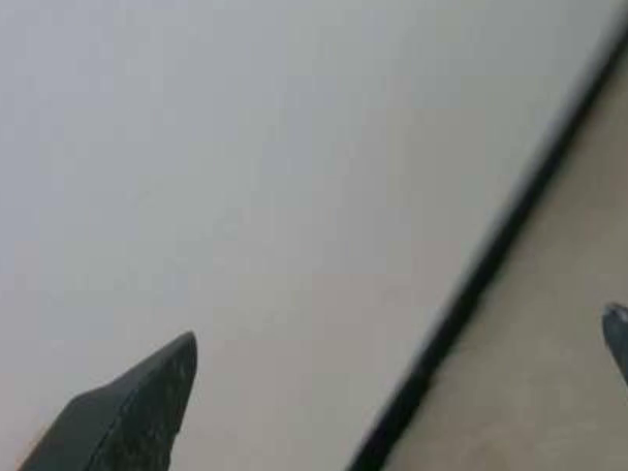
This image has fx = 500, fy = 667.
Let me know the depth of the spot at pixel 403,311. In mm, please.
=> 830 mm
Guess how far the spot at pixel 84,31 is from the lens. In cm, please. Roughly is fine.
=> 66 cm
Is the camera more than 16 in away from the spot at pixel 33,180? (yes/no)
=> yes
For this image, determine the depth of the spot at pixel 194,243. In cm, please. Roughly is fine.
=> 72 cm
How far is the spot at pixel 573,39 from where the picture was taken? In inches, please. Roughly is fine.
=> 34 in
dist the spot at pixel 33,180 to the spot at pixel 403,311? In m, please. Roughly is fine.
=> 0.54 m
